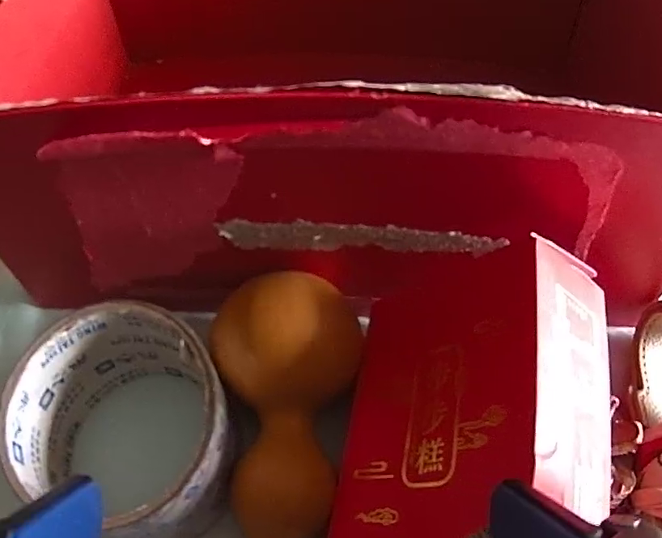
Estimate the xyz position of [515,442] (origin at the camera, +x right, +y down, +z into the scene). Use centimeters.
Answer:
(5.1, 4.7, 15.6)

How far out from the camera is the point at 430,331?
201 mm

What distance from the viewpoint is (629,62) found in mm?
263

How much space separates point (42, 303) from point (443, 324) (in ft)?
0.64

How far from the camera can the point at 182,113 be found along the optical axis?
0.17 m

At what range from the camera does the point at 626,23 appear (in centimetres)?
26.0

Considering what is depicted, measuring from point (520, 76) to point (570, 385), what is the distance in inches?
9.73

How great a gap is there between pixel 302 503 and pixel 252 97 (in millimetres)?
134

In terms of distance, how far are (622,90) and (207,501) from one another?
0.885ft

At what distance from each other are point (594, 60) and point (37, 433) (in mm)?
338

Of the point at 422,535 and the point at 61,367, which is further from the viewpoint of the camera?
the point at 61,367

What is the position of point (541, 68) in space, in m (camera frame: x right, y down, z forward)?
(0.134, -0.131, 0.356)

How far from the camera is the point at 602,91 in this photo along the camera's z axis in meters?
0.30

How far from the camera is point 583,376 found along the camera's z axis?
17.5 cm

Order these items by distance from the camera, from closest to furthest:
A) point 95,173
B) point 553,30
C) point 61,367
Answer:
point 95,173 → point 61,367 → point 553,30

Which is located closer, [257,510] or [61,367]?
[257,510]

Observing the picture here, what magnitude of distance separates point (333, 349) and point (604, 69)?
221mm

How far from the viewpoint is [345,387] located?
223 millimetres

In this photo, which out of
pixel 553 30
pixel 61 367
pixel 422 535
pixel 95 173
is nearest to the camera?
pixel 422 535

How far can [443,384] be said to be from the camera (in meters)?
0.19

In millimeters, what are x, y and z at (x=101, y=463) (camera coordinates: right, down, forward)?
(-98, 82, 235)

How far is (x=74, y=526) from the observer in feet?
0.35

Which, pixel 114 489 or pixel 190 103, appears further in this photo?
pixel 114 489
